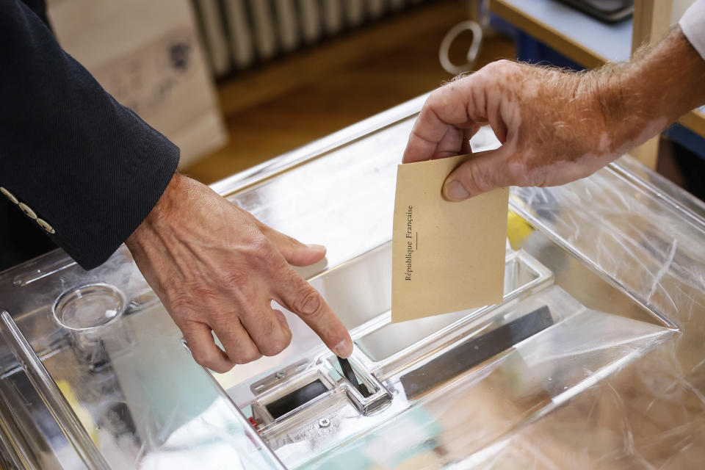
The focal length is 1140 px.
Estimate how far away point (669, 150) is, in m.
1.325
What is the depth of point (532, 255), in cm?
104.6
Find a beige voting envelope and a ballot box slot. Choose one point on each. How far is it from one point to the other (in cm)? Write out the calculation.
Beige voting envelope: pixel (444, 244), depth ≈ 91.8 cm
Ballot box slot: pixel (438, 327), depth ≈ 100.1 cm
Offset in the image plane ≈ 7.3 cm
Depth offset = 100.1 - 91.8 = 8.3 cm
Distance = √(offset in the image plane² + depth offset²) = √(7.3² + 8.3²) = 11.1 cm
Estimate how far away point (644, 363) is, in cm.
91.5
